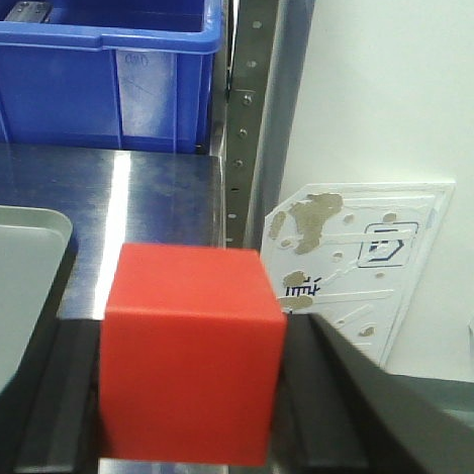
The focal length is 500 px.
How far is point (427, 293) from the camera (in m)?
0.975
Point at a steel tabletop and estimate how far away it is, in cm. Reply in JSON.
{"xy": [113, 191], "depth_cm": 51.7}
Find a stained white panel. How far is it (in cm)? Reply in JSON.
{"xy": [355, 252], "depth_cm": 90.5}
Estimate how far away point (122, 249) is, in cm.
11.6
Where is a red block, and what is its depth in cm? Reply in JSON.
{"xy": [192, 354], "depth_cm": 9.1}
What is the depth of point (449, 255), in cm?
92.0
